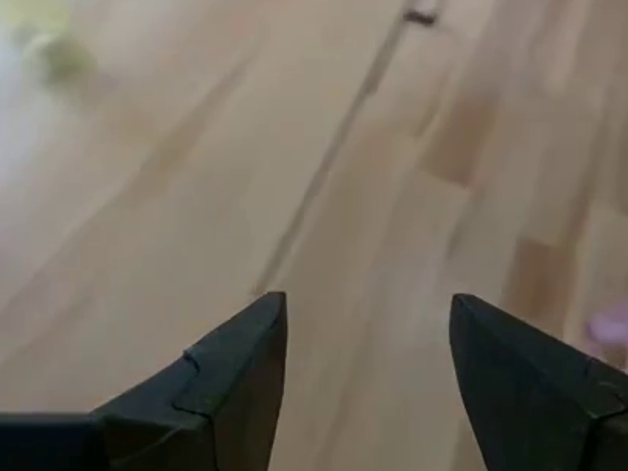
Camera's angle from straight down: 23°
